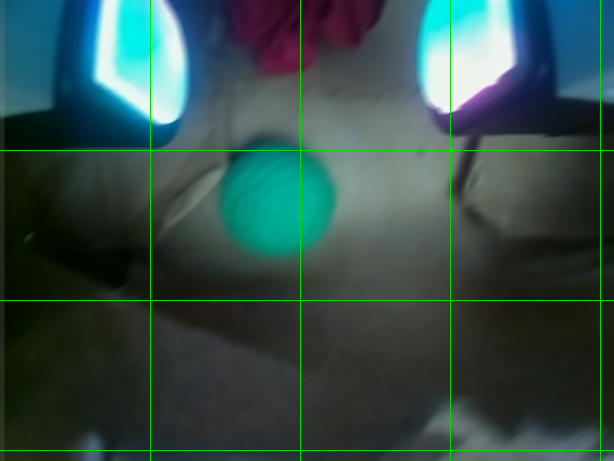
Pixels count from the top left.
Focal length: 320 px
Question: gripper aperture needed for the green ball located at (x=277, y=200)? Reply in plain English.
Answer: Looks like 0.038m.

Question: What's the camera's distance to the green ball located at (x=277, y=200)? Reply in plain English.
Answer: Close to 0.101m.

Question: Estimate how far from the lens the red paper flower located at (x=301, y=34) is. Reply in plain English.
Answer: Estimated at 0.098m.

